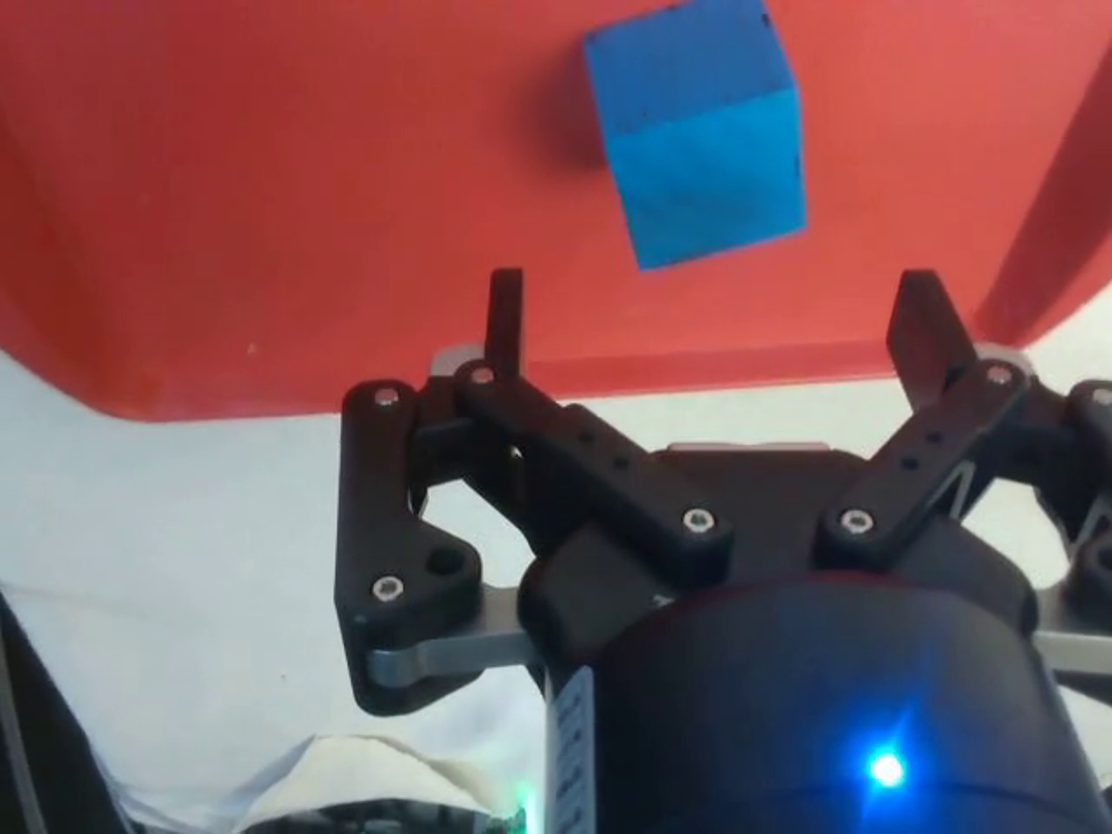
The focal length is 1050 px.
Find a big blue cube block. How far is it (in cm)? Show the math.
Location: (697, 103)
Opposite edges: (607, 151), (795, 102)
Size in the image = sqrt((795 - 607)^2 + (151 - 102)^2) = 194 px
Real size: about 4.6 cm
Depth = focal length * real size / size in the image = 1050 * 4.6 / 194 = 24.9 cm
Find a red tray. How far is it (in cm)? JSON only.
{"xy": [264, 200], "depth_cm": 33.7}
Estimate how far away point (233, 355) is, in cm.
39.2
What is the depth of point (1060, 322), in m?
0.39
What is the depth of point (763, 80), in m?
0.25
